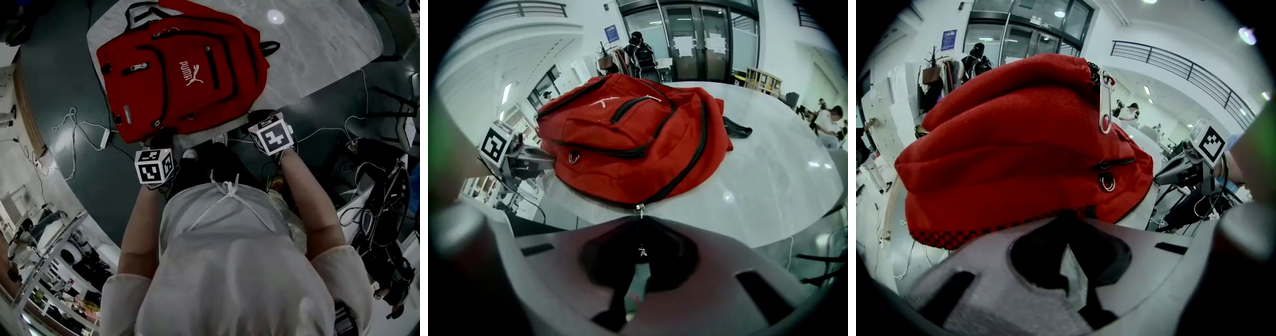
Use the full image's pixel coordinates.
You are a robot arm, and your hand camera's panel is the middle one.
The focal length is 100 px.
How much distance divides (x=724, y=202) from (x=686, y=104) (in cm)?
20.8

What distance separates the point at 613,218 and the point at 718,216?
0.420 ft

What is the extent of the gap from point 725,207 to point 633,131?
15.8cm

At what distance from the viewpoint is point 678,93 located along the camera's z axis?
0.697ft

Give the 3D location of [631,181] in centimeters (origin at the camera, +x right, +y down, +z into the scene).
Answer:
(-1.2, 1.6, 12.2)

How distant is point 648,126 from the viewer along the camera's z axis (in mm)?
148

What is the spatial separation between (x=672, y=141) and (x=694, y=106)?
12.0 cm

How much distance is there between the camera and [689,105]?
0.184 meters

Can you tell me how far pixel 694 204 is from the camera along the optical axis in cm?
10.8

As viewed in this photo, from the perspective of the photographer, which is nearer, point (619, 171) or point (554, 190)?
point (619, 171)

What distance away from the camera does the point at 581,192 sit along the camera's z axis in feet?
0.483

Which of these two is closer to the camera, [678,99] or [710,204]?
[710,204]

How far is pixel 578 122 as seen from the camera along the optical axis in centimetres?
15.0

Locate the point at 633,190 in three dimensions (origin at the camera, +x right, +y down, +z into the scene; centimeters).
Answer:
(-1.1, 2.8, 12.4)

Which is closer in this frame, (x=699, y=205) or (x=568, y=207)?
(x=699, y=205)

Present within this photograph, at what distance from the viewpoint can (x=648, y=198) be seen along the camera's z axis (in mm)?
121

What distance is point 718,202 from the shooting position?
10.0 centimetres
